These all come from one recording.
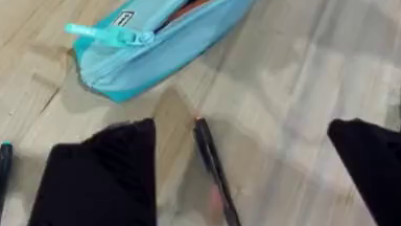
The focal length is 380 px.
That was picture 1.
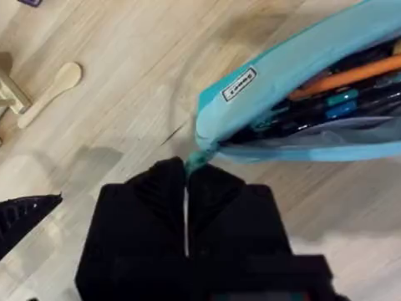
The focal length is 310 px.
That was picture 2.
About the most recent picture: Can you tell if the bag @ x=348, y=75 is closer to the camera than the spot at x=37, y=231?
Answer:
Yes.
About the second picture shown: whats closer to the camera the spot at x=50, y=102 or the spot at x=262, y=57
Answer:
The spot at x=262, y=57.
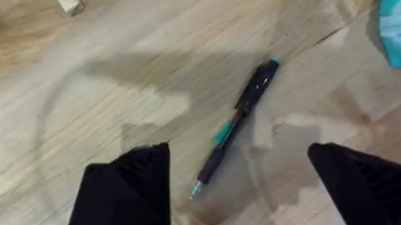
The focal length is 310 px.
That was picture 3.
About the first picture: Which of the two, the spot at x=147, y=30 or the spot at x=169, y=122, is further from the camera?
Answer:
The spot at x=169, y=122.
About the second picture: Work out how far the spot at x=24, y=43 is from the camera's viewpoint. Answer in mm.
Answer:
342 mm.
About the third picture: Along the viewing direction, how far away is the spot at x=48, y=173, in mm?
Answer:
271 mm.
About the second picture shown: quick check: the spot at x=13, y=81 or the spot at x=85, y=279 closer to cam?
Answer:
The spot at x=85, y=279.
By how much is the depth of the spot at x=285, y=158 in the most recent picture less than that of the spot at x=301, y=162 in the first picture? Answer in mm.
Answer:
152 mm.
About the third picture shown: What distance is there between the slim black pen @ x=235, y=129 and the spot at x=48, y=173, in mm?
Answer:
179 mm.
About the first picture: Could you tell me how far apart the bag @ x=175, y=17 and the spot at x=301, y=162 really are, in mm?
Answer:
224 mm.
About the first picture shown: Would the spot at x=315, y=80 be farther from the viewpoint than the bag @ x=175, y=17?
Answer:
Yes.
